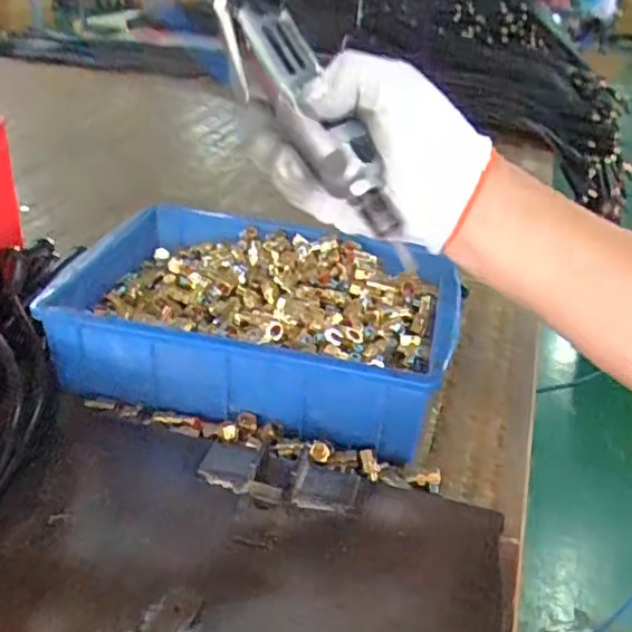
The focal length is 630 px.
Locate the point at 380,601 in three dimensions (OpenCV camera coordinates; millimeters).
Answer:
(35, 155, 343)

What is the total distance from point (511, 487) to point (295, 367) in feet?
0.578

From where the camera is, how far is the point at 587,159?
1147mm

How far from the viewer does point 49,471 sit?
0.394 m

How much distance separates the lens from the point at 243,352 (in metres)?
0.418

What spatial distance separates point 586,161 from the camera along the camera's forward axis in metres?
1.148

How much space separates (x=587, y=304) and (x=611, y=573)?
115.4 cm

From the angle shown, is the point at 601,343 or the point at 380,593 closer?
the point at 380,593

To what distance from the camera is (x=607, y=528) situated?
138.0 cm

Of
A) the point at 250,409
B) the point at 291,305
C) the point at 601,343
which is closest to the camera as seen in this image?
the point at 601,343

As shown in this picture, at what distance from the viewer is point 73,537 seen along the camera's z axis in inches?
14.31

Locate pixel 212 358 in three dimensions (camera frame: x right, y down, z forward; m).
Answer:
(-0.070, 0.029, 0.428)

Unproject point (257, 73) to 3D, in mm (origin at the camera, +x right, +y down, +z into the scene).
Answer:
(-38, -156, 407)

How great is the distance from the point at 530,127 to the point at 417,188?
2.321 ft

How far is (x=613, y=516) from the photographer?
140.5 centimetres

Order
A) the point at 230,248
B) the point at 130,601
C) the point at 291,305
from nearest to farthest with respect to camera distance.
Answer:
the point at 130,601
the point at 291,305
the point at 230,248

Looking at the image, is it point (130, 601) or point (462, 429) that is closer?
point (130, 601)

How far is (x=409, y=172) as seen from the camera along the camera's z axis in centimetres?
45.8

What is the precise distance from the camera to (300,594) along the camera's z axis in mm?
344

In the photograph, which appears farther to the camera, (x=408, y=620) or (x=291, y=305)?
(x=291, y=305)

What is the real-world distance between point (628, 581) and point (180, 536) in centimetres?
124.0

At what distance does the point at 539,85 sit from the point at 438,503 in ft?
4.004

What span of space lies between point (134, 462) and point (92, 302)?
0.518 ft
